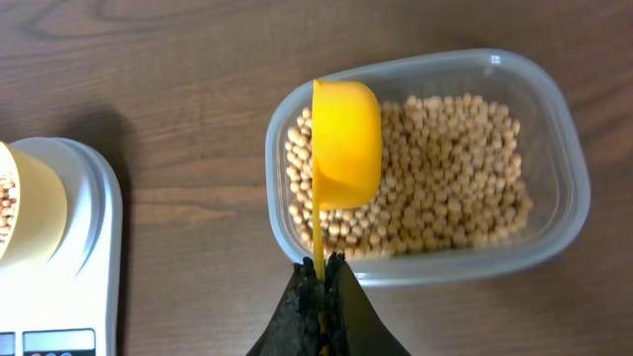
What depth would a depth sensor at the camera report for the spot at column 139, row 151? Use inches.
11.5
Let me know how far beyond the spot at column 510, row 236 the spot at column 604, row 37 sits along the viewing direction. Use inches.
2.6
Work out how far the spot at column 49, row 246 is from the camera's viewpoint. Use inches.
9.0
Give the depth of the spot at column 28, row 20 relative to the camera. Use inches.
14.4
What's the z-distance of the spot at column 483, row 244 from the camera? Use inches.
7.1
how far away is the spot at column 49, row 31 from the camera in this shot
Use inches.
13.9
